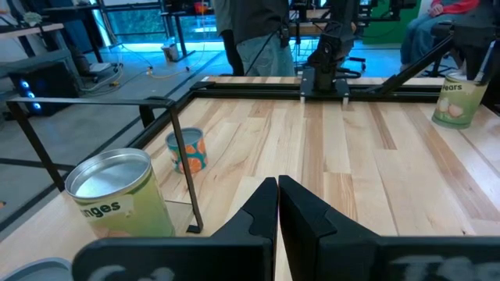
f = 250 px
longest extent of the can:
93 mm
the can depth:
476 mm
